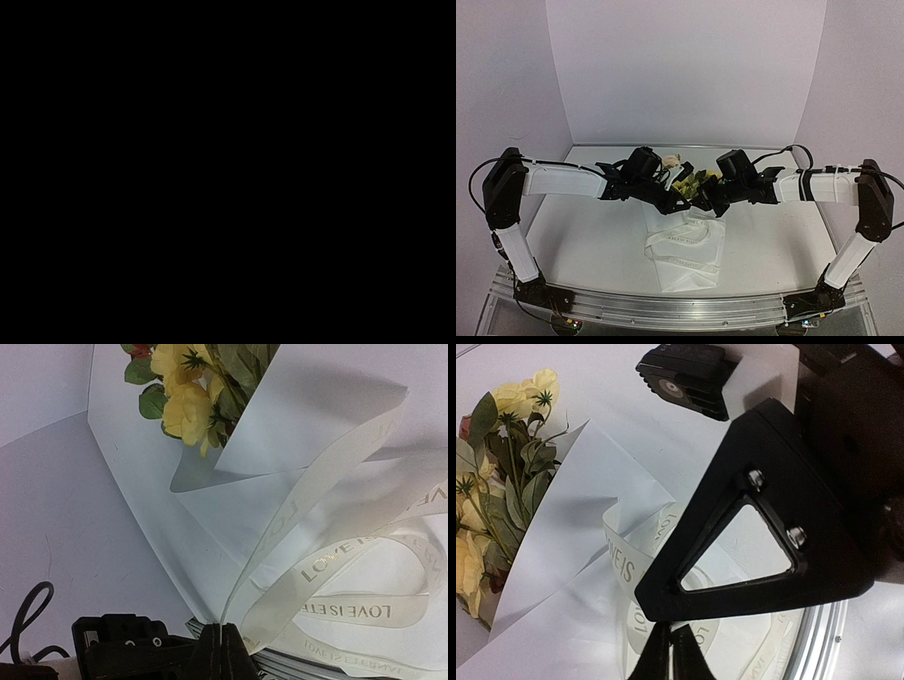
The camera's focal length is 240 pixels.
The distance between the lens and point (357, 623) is 15.3cm.
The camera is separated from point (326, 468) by 11.6cm.
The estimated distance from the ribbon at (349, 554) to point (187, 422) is 13.7cm.
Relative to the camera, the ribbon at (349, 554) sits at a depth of 13.1cm.
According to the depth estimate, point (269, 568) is 20.5cm from the camera.
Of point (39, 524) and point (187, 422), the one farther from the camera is point (39, 524).
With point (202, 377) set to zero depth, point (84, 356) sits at 25.7cm.
